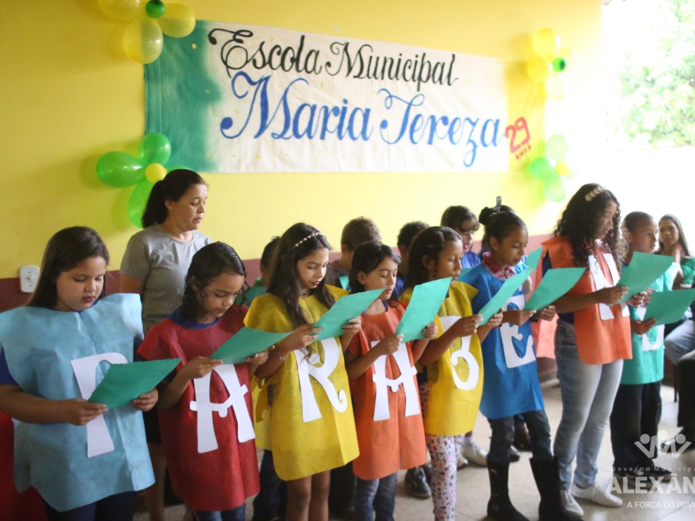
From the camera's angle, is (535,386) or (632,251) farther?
(632,251)

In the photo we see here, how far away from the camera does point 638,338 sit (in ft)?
9.62

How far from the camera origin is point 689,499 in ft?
9.19

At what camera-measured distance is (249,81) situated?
11.4ft

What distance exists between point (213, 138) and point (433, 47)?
69.2 inches

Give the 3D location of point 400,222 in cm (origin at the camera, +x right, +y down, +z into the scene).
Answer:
(35, -25, 416)

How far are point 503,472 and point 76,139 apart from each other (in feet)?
8.02

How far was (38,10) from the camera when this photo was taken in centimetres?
286

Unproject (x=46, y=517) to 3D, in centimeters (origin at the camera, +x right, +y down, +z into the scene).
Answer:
(-105, 90, 218)

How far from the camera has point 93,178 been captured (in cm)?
303

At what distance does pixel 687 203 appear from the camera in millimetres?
5818

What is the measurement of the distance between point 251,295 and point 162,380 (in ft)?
2.48

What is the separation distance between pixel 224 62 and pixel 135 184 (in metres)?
0.84

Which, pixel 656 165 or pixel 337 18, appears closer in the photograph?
pixel 337 18

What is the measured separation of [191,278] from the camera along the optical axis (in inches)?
74.4

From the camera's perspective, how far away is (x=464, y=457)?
3.31 metres

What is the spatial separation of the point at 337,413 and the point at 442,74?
9.77 feet

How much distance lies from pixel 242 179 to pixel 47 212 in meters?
1.03

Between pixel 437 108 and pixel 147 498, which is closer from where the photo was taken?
pixel 147 498

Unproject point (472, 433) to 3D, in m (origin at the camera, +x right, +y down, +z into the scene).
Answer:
(0.70, 0.97, 3.53)

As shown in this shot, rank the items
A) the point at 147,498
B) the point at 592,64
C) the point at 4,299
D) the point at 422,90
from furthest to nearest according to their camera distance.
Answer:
1. the point at 592,64
2. the point at 422,90
3. the point at 4,299
4. the point at 147,498

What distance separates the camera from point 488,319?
7.60ft

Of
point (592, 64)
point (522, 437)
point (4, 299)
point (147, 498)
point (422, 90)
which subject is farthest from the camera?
point (592, 64)
